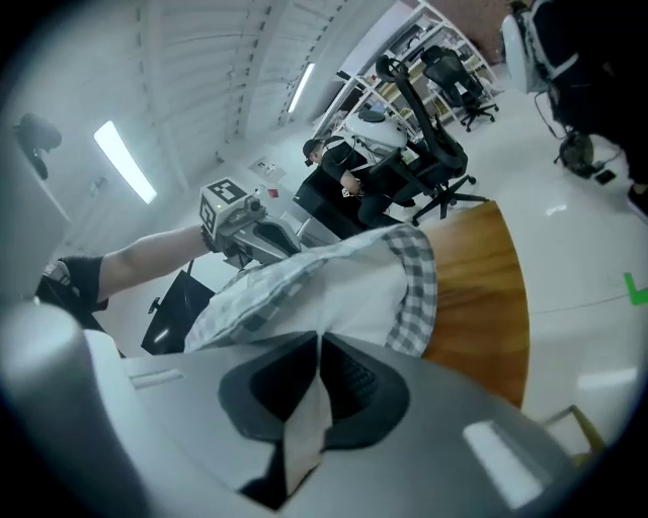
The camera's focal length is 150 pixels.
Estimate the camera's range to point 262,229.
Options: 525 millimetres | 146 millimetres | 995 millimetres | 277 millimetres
277 millimetres
